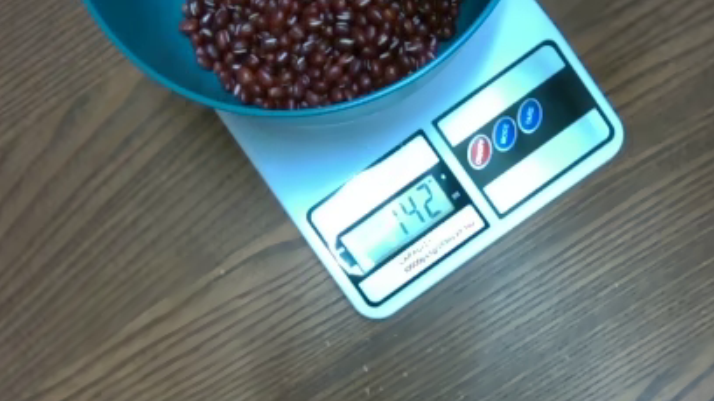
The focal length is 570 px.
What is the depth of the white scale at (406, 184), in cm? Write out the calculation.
True size ≈ 15.2 cm
Edges: (295, 222), (561, 37)
Size in the image = √((561 - 295)² + (222 - 37)²) = 324 px
Depth = focal length × true size / size in the image = 570 × 15.2 / 324 = 26.7 cm
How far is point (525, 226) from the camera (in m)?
0.281
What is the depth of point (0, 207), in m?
0.300
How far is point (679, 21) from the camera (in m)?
0.282
